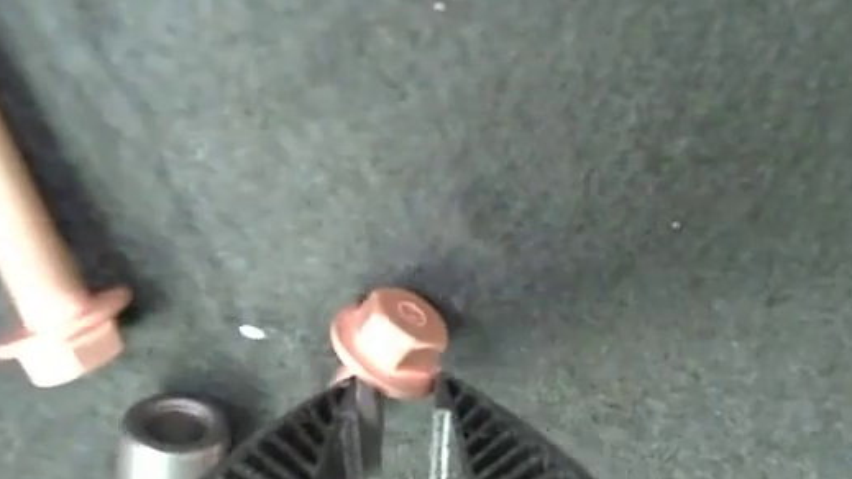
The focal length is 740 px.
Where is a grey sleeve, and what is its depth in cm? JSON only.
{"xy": [163, 450], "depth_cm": 12.8}
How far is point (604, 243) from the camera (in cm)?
12.5
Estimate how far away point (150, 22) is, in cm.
11.0
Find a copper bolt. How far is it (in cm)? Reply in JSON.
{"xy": [389, 340], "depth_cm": 11.4}
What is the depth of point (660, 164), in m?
0.119
